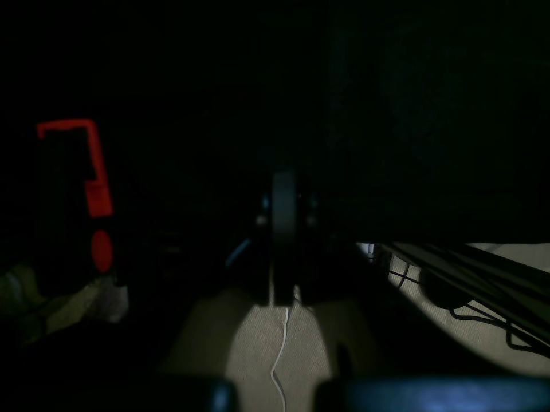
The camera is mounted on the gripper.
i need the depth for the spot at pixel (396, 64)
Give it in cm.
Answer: 19
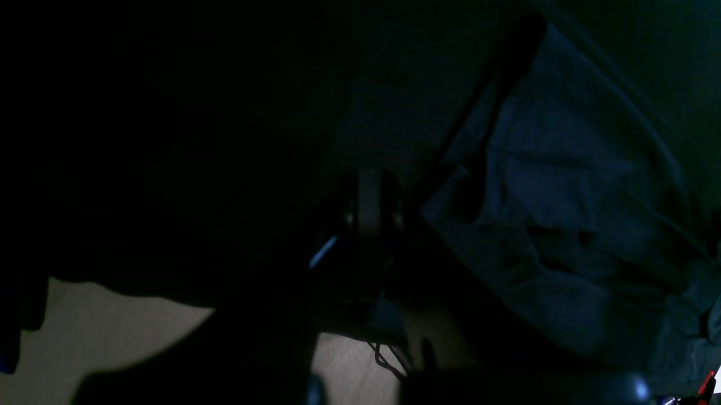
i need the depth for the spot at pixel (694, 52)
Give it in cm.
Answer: 25
